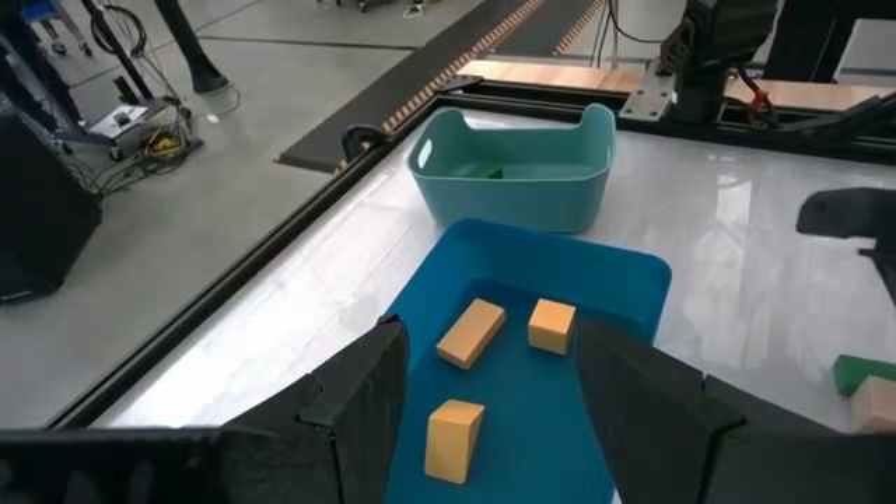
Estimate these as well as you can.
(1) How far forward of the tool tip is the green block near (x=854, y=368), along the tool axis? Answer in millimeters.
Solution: ~171 mm
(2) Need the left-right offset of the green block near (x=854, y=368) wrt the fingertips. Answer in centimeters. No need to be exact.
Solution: right 27 cm
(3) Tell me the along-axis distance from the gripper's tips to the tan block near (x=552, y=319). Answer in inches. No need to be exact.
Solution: ~9 in
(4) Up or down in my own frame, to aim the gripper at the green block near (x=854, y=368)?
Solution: down
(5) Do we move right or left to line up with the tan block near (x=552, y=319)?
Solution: right
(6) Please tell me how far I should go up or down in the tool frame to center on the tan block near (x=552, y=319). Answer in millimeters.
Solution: down 116 mm
